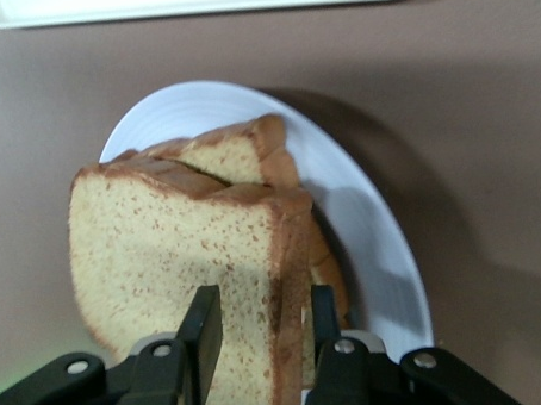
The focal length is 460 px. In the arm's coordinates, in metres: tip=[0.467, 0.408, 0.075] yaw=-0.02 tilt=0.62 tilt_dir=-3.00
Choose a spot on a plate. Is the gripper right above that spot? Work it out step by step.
Plate: pixel (391, 309)
Where the gripper would land: (264, 308)
Offset right in the image ≈ 0.029 m
Offset up in the image ≈ -0.014 m
Image right, in the arm's axes = (cos(yaw), sin(yaw)) = (cos(-0.02), sin(-0.02)) = (1.000, -0.020)
Image up, in the arm's axes = (-sin(yaw), cos(yaw)) = (0.020, 1.000)
Move = offset right × image right + offset up × image up = 0.029 × (1.000, -0.020) + (-0.014) × (0.020, 1.000) = (0.029, -0.015) m
New position = tip + move = (0.467, 0.408) + (0.029, -0.015) = (0.496, 0.393) m
Length of the move = √(0.029² + (-0.015)²) = 0.033 m
Lined up (within 0.02 m)? 0.033 ≥ 0.02, so no
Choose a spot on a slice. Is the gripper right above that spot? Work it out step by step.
Slice: pixel (157, 229)
Where the gripper would land: (264, 308)
Offset right in the image ≈ -0.041 m
Offset up in the image ≈ 0.025 m
Image right, in the arm's axes = (cos(yaw), sin(yaw)) = (cos(-0.02), sin(-0.02)) = (1.000, -0.020)
Image up, in the arm's axes = (-sin(yaw), cos(yaw)) = (0.020, 1.000)
Move = offset right × image right + offset up × image up = -0.041 × (1.000, -0.020) + 0.025 × (0.020, 1.000) = (-0.041, 0.026) m
New position = tip + move = (0.467, 0.408) + (-0.041, 0.026) = (0.426, 0.434) m
Length of the move = √((-0.041)² + 0.026²) = 0.049 m
Lined up (within 0.02 m)? 0.049 ≥ 0.02, so no
